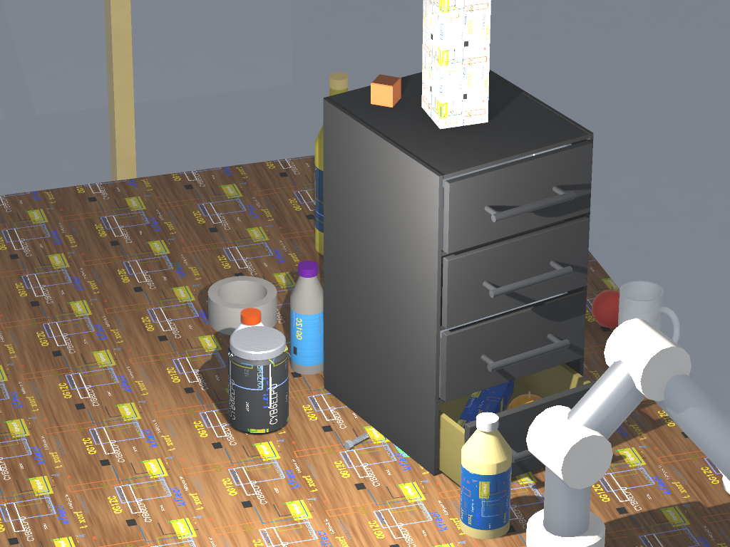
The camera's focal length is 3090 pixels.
Question: Tell me if the bottle @ (485,481) is nearer to the camera than 23ft. Write 1 for yes and 0 for no.
Answer: 1

Question: I'm trying to figure out if the spot at (166,58) or the jar @ (258,379) is closer to the camera. Which?
Answer: jar @ (258,379)

Question: How far is the spot at (617,456) from me, looking through this camera? Use feet. Digits only.
Answer: 14.4

Question: how far apart the jar @ (258,379) and the bottle @ (485,481)
Use feet. Digits only.
Answer: 1.4

Question: Which is farther from the spot the photo was taken from, the spot at (418,434) or the spot at (393,70)?
Answer: spot at (393,70)

Question: Could you work out the distance between the spot at (393,70) and the spot at (215,365)? Use feet. Digits only.
Answer: 10.4

